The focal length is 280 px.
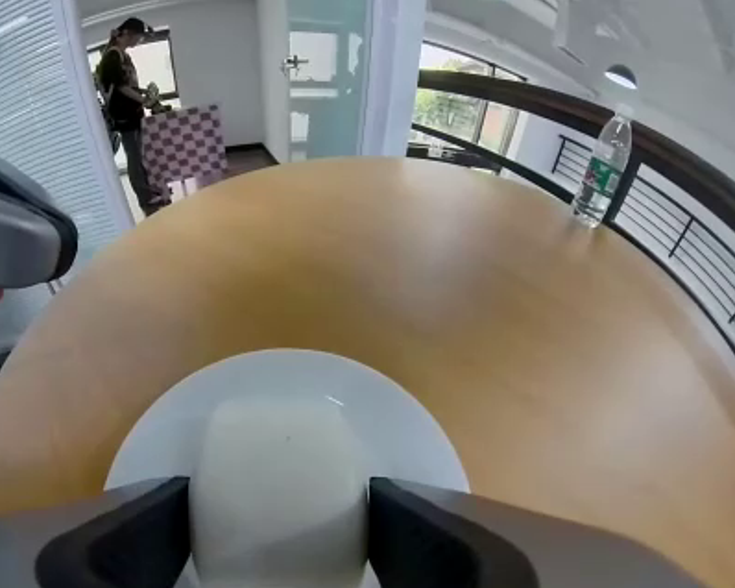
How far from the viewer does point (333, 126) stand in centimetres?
115.0

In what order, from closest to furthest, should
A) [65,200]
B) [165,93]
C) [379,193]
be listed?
1. [379,193]
2. [65,200]
3. [165,93]

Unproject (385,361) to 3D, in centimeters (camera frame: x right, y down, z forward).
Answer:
(1.1, 3.8, 16.1)

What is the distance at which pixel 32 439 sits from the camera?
0.067m

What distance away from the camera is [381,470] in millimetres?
108

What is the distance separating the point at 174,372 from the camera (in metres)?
0.126

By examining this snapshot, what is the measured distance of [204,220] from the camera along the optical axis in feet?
0.891

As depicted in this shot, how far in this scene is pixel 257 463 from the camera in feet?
0.206

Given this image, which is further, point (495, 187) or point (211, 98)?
point (211, 98)

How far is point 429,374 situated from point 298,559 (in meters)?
0.121

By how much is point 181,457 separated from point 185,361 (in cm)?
6.2

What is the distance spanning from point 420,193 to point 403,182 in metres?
0.046

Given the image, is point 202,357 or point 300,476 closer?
point 300,476

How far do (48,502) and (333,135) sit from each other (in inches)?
53.95

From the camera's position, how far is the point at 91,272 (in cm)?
18.3

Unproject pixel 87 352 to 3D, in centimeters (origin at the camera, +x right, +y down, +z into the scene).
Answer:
(-18.0, 3.2, 12.0)

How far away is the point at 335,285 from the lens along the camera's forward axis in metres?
0.209

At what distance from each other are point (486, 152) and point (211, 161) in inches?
81.51

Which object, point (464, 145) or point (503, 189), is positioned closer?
point (503, 189)

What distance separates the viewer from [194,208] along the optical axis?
0.981ft

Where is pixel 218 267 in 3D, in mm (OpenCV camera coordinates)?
(-120, -26, 209)

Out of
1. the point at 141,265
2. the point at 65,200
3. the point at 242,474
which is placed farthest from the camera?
the point at 65,200

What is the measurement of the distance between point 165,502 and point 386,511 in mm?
63
